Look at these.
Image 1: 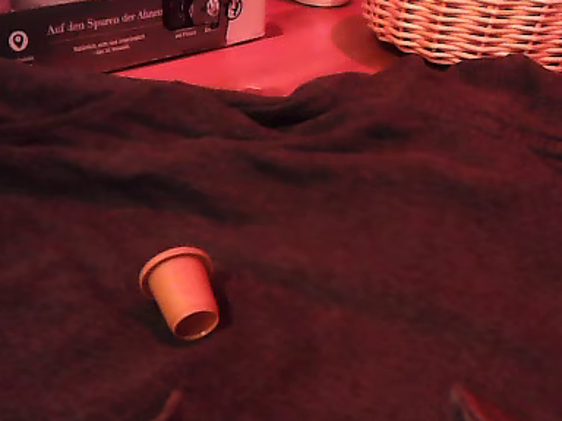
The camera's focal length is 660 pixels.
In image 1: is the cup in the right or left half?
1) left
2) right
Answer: 1)
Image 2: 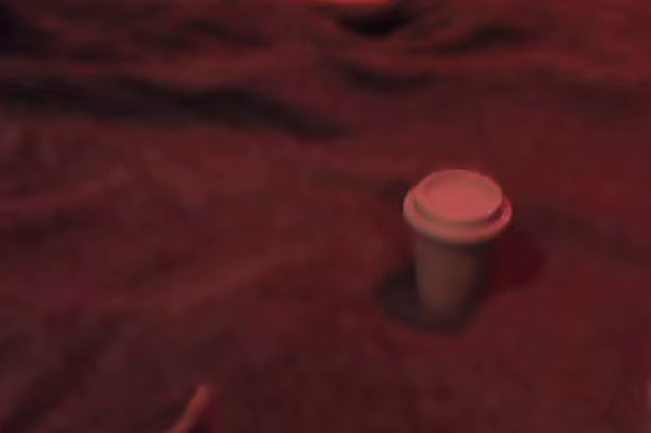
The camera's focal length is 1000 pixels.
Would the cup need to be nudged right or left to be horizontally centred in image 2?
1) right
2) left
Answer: 2)
